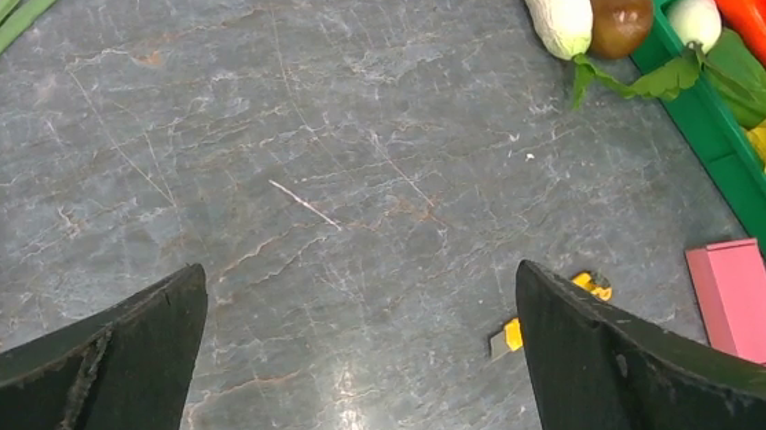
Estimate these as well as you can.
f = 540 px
Q: Moving forward 30 cm along where it's aimed, does the hand stay short of the yellow utility knife at (506, 341)?
A: no
Q: Which side would I find the yellow utility knife at (506, 341) on relative to my fingers, left or right?
A: right
